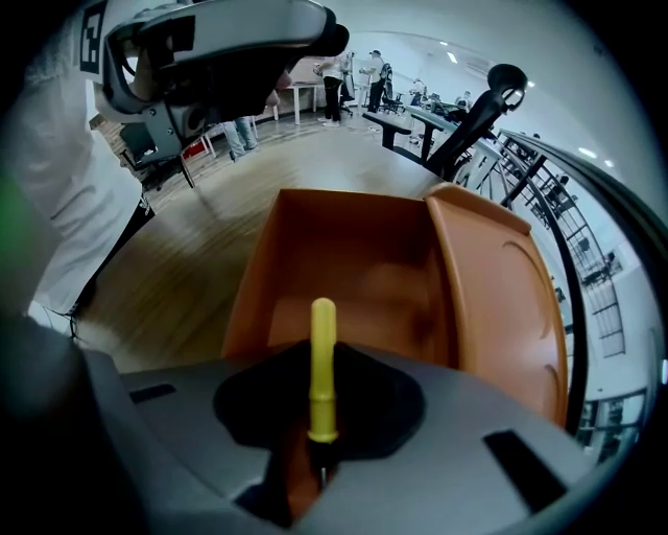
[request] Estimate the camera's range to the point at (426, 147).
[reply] Estimated at 82.2 centimetres.
